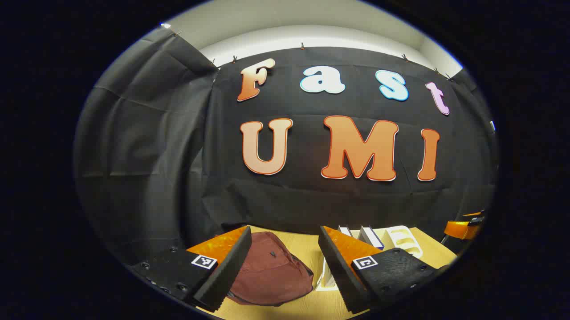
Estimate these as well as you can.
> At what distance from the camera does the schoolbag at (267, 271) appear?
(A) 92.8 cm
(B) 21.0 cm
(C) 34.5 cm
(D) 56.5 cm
(C)
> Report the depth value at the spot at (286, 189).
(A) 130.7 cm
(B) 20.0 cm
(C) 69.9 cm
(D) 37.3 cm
(C)
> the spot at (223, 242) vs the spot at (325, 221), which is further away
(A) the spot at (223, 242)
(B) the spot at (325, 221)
(B)
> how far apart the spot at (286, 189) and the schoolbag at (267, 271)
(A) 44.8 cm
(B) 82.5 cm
(A)
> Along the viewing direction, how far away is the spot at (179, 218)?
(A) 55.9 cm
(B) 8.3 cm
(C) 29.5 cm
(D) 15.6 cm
(A)
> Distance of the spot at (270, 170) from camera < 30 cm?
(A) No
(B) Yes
(A)
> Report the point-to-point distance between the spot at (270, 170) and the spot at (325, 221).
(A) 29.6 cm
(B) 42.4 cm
(B)
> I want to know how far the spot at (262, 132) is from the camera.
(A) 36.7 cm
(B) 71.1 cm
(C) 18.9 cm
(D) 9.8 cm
(B)
